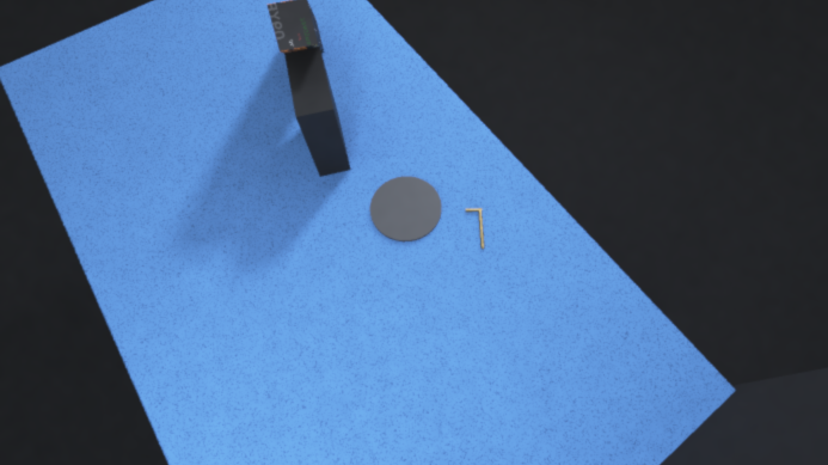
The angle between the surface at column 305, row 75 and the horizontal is 0 degrees.
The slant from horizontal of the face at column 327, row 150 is 90 degrees.
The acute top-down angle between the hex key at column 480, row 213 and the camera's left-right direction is 90 degrees.
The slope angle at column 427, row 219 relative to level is 0 degrees.
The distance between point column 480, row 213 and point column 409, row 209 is 0.089 metres.
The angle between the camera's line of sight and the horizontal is 67 degrees.
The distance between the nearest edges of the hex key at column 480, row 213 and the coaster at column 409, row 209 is 0.030 metres.
